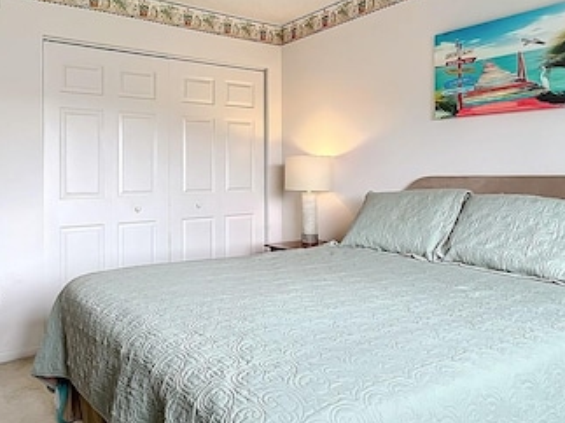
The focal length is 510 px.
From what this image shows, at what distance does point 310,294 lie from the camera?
1838 millimetres

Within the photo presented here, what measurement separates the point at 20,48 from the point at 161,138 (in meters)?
1.13

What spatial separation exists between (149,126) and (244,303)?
2261 millimetres

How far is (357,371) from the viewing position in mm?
1161

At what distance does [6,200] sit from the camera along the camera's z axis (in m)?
2.96

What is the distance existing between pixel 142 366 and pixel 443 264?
1.57 metres

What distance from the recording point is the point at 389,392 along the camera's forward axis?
1086 mm

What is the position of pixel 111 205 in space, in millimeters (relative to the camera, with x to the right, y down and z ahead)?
(-1213, -48, 3434)

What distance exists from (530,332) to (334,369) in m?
0.65

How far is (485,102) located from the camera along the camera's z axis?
2870 millimetres

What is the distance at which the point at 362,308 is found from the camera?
1.67 meters

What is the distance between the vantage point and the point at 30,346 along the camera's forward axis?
3.16 meters

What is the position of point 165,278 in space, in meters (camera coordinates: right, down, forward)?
(-0.48, 0.27, 2.01)

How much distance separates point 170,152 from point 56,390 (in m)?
2.00

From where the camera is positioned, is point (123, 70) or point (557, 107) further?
point (123, 70)

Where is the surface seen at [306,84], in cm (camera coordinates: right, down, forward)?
(18, -102, 402)

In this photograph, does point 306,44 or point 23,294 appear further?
point 306,44

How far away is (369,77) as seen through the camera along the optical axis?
3.50 m

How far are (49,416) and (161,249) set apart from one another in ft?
4.90

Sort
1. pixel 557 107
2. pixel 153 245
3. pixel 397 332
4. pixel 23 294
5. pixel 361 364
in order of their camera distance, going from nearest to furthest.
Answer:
pixel 361 364, pixel 397 332, pixel 557 107, pixel 23 294, pixel 153 245

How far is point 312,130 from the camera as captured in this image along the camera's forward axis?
4001 millimetres

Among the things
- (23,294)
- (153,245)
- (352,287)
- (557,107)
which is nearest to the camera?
(352,287)

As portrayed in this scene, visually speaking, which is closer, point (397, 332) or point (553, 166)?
point (397, 332)
